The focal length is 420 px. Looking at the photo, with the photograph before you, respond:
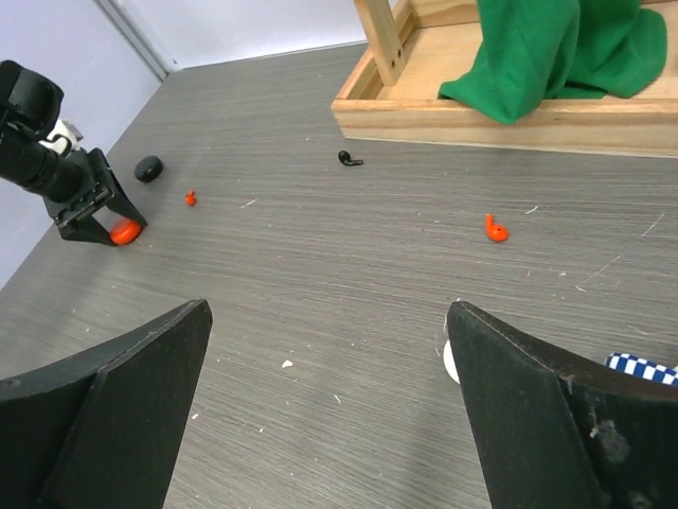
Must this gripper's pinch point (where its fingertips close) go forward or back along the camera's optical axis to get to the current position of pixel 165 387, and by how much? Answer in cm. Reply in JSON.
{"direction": "back", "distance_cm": 3.6}

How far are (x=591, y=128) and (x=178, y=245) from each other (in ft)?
1.611

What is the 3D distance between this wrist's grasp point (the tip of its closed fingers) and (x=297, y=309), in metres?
0.284

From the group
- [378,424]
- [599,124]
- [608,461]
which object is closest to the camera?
[608,461]

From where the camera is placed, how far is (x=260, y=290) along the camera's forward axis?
46.2 centimetres

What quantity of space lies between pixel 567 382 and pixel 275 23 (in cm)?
78.8

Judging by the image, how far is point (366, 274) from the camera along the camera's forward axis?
419 millimetres

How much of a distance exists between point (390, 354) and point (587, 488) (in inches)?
11.66

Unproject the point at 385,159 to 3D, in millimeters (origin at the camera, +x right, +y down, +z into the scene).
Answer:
(61, -118, 494)

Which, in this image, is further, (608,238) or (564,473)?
(608,238)

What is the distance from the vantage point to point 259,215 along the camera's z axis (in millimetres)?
528

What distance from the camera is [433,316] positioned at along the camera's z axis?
366 millimetres

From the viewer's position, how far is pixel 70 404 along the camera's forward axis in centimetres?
7.2

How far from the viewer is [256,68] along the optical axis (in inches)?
29.37

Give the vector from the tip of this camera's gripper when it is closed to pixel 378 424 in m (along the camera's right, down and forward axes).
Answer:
(0.039, 0.116, 0.186)

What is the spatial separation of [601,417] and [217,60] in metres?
0.932

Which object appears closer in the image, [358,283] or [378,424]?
[378,424]

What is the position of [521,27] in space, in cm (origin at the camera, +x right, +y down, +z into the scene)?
(13.6, -16.8, 29.8)

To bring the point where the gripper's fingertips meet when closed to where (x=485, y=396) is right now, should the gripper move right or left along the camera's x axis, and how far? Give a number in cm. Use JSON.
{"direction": "right", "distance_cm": 4.4}

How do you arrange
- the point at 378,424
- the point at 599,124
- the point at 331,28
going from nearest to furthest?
the point at 378,424 < the point at 599,124 < the point at 331,28

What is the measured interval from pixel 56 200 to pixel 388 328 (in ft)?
1.474

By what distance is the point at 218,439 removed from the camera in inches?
15.11

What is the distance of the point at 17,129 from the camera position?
0.457m

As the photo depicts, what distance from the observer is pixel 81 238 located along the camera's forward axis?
56.1 centimetres

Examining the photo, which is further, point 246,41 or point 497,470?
point 246,41

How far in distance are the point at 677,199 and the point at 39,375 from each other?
0.432m

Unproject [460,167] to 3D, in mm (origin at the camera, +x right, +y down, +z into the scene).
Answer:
(136, -98, 444)
